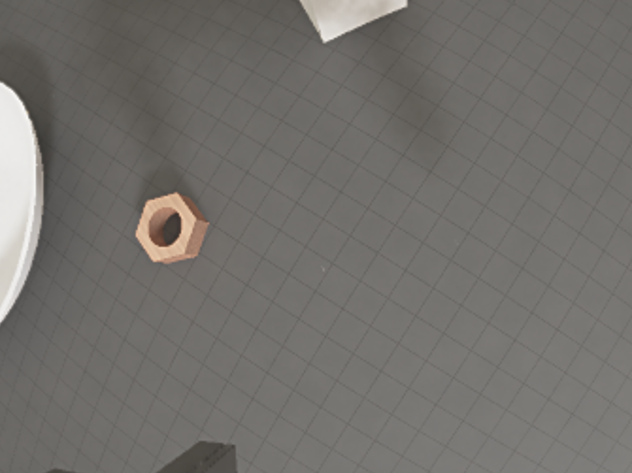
The estimated distance from the nut at x=157, y=225 to the point at x=87, y=97 is 88 mm.
The Euclidean distance from the point at x=425, y=200 to the point at x=353, y=159 measures 34 mm.
For the point at x=534, y=21 versus the point at x=87, y=97, the deeper object is the point at x=87, y=97.
The depth of the point at x=517, y=93 is 193 mm.
